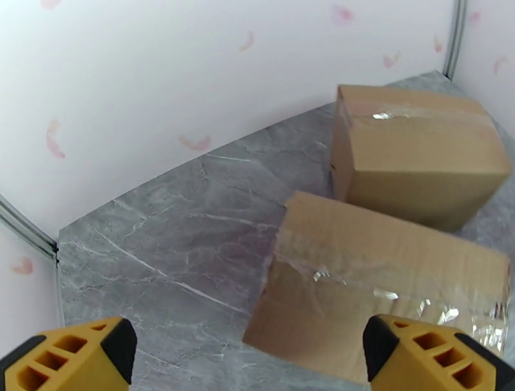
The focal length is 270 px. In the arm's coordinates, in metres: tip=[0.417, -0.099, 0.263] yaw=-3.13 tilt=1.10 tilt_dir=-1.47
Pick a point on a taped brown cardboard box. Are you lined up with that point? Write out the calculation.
Taped brown cardboard box: at (349, 263)
Spot straight below the gripper: (276, 348)
Error right in the image ≈ 0.057 m
Error up in the image ≈ 0.056 m
Image right, in the arm's axes = (cos(yaw), sin(yaw)) = (cos(-3.13), sin(-3.13)) = (-1.000, -0.012)
Image up, in the arm's axes = (-sin(yaw), cos(yaw)) = (0.012, -1.000)
Move = error right × image right + error up × image up = 0.057 × (-1.000, -0.012) + 0.056 × (0.012, -1.000) = (-0.056, -0.057) m
Goal = tip + move = (0.417, -0.099) + (-0.056, -0.057) = (0.361, -0.156) m
Length of the move = √((-0.056)² + (-0.057)²) = 0.080 m
Lined up (within 0.02 m)? 0.080 ≥ 0.02, so no
